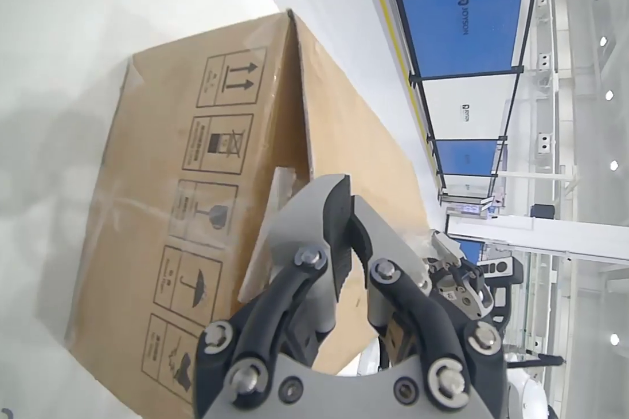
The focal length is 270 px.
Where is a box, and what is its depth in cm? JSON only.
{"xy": [216, 109], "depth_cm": 15.5}
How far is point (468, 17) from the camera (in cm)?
228.4
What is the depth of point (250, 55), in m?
0.152
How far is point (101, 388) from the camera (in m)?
0.209
